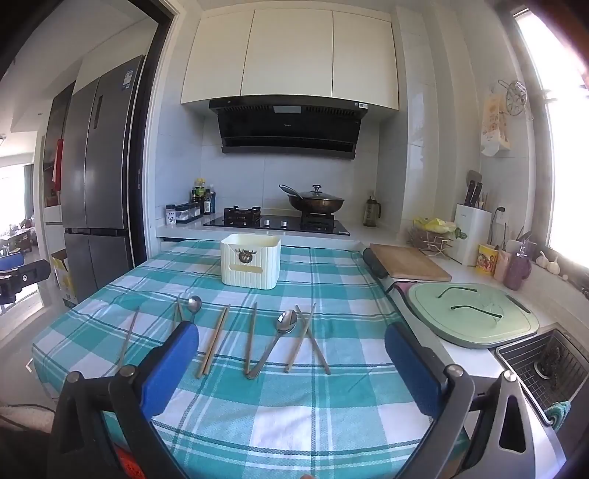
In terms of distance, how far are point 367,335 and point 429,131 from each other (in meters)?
1.055

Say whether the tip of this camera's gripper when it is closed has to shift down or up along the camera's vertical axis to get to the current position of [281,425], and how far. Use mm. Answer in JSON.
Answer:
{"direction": "down", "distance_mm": 187}

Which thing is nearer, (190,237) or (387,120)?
(190,237)

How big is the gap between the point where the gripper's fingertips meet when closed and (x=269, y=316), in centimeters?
38.5

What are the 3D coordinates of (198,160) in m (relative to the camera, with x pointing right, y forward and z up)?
(-0.646, 1.399, 0.664)

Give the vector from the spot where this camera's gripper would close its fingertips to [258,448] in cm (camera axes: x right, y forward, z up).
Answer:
(-4.0, 6.7, -19.6)

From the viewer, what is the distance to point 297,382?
31.8 cm

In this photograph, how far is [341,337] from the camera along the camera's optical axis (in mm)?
435

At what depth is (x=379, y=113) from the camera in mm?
1084

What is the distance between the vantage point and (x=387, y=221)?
1.217 m

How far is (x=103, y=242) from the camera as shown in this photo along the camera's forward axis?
39.71 inches

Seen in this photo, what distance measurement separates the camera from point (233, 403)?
263mm

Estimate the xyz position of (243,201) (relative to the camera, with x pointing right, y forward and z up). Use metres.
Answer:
(-0.331, 1.526, 0.374)

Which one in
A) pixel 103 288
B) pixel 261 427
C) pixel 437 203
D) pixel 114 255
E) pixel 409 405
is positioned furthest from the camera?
pixel 114 255

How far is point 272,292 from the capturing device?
0.607m

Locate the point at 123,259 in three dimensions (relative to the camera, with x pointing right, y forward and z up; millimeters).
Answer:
(-937, 1022, -25)

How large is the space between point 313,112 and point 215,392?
1.336 metres

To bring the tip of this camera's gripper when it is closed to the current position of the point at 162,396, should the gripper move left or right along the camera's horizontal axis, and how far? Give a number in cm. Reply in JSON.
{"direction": "left", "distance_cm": 5.3}

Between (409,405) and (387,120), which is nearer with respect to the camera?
(409,405)

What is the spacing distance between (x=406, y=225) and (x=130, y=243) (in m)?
1.441

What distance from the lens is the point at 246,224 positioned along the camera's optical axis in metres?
1.173

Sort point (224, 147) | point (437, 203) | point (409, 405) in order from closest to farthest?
point (409, 405) < point (437, 203) < point (224, 147)

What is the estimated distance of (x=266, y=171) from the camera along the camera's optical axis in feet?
4.779

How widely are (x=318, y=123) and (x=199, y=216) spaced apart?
0.918m

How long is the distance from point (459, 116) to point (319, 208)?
0.893m

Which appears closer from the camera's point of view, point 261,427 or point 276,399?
point 261,427

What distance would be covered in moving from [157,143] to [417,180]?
1.315 metres
